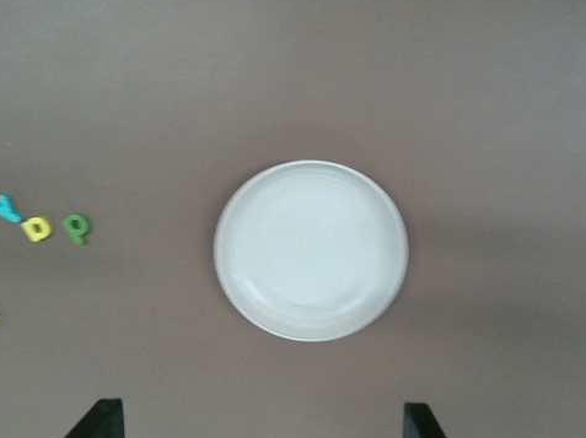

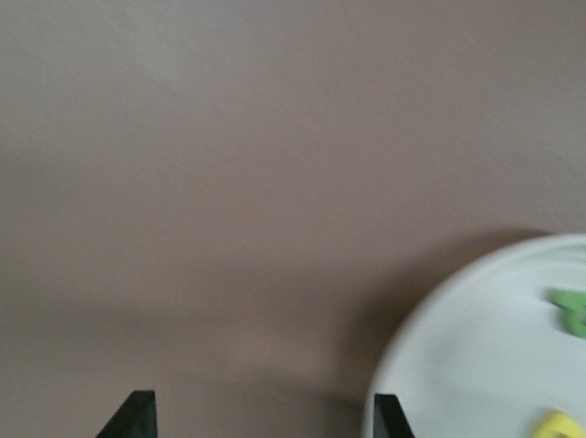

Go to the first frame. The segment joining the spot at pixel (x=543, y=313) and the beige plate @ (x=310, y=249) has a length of 10.7 inches.
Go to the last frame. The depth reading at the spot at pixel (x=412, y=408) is 9.7 inches.
